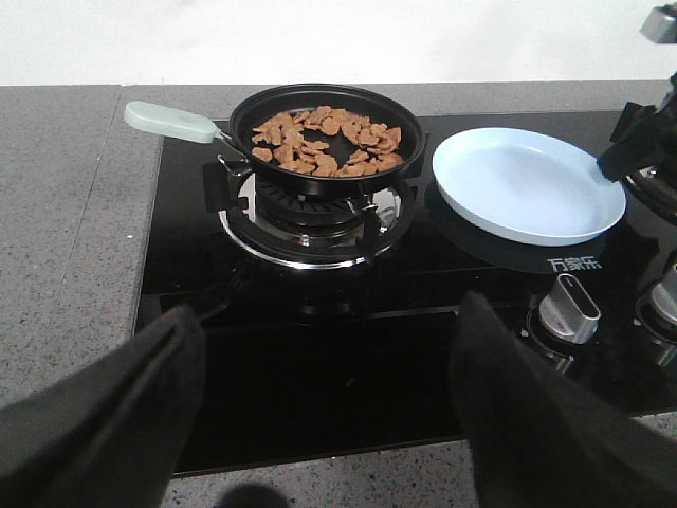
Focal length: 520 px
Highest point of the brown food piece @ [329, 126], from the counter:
0.073m
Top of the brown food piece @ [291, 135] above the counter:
0.077m
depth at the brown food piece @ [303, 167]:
0.421m
